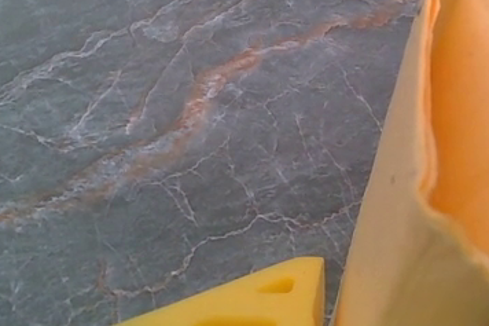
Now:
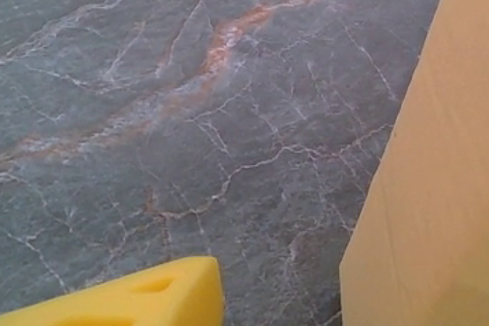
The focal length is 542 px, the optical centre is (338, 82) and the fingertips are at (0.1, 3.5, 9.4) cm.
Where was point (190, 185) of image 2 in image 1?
[148, 258]
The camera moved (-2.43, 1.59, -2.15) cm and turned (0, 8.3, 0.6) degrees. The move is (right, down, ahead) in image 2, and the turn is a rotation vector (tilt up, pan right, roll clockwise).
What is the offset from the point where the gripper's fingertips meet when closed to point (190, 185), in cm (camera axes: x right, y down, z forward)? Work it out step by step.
Same point in image 1: (148, 258)
Lens distortion: small
Corrected for the turn = (148, 258) rotated by (0, -8.3, -0.6) degrees = (56, 272)
Parallax in x = 56 - 190 = -134 px
Pixels from centre = 56 - 338 = -282 px
Depth = (focal length · move right - pixels from centre · move ahead) / parallax = (542 · (-2.43) - (-282) · (-2.15)) / (-134) = (-1317.06 - 606.3) / (-134) = -1923.36 / (-134) = 14.4 cm
Right of the camera = (x - centre x) · depth / focal length = (190 - 338) · 14.4 / 542 = -3.9 cm
Down from the camera = (y - centre y) · depth / focal length = (185 - 82) · 14.4 / 542 = 2.7 cm
Offset = (right, down, depth) - fingertips = (-3.9, 2.7, 14.4) - (0.1, 3.5, 9.4) = (-4.0, -0.8, 5.0) cm
Between the fingers? no
